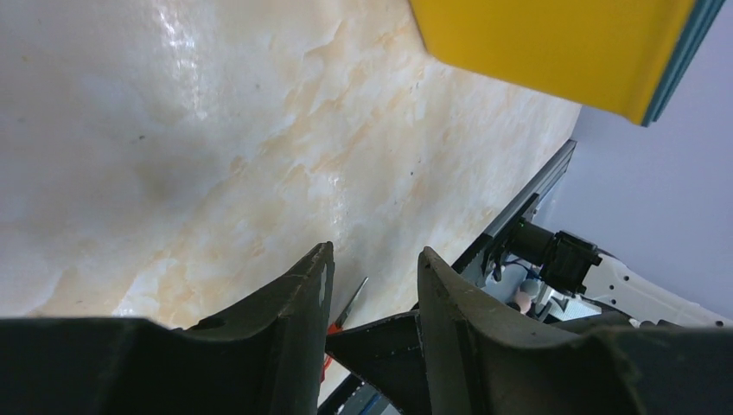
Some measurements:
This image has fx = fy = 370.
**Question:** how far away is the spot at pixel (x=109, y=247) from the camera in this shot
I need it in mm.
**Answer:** Depth: 134 mm.

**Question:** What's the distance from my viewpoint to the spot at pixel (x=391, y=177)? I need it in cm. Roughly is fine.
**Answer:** Somewhere near 27 cm.

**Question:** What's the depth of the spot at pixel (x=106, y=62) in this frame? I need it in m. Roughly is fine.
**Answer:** The spot at pixel (x=106, y=62) sits about 0.11 m away.

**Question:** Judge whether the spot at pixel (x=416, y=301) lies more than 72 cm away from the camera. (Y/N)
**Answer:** N

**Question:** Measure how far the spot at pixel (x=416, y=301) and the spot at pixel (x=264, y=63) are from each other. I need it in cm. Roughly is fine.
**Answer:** I get 34 cm.

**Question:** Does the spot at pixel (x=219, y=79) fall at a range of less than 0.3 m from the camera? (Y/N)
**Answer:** Y

